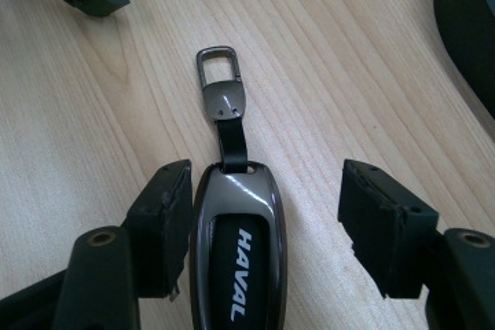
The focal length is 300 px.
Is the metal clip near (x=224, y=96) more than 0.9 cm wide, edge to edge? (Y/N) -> Y
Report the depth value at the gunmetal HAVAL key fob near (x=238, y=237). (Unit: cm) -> 13.1
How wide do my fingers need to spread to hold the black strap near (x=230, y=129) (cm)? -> 1.1
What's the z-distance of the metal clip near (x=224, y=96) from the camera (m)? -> 0.146
